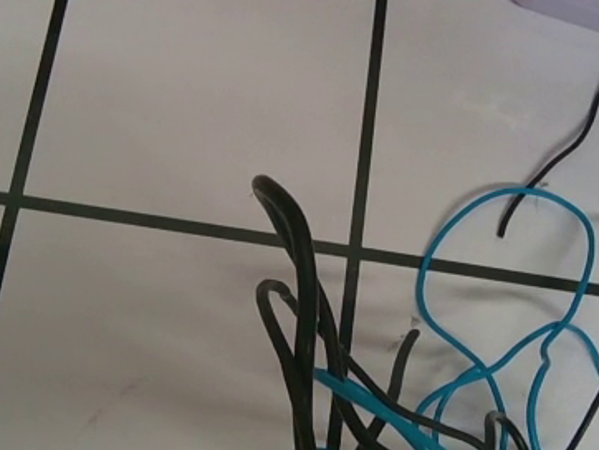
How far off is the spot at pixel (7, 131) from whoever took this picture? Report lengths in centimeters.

19.3 centimeters from the camera.

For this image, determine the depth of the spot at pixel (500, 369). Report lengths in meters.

Around 0.191 meters.

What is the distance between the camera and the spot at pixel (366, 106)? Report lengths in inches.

I'd say 8.2 inches.

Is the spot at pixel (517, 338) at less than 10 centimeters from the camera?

No.

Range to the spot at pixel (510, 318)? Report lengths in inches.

Close to 7.7 inches.

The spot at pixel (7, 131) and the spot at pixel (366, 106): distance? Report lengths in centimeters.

Best guess: 10.8 centimeters.

